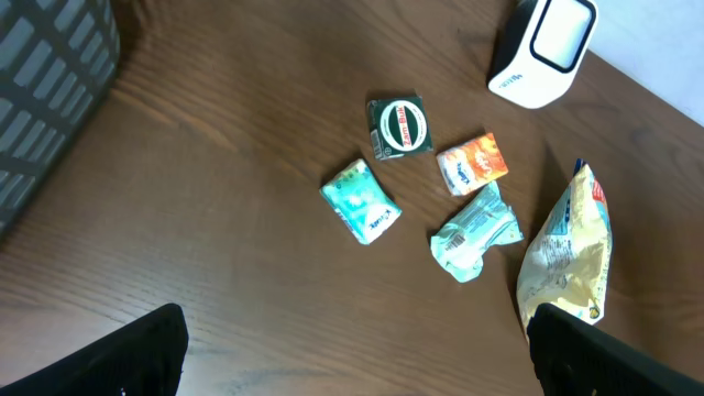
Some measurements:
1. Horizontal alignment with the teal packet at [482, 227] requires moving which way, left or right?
Confirmed: right.
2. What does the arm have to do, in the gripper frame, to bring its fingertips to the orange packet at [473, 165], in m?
Go 0.138 meters right, 0.075 meters down and 0.318 meters forward.
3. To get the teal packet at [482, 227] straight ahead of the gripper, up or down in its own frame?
To aim directly at the teal packet at [482, 227], the end effector must shift, in its own frame, down.
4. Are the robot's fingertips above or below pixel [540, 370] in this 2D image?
The robot's fingertips appear above pixel [540, 370] in the 2D image.
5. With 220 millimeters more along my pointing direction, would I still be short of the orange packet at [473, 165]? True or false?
true
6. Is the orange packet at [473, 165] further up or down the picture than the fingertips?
The orange packet at [473, 165] is further up in the picture.
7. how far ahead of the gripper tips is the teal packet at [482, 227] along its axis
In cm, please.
27.6 centimeters.
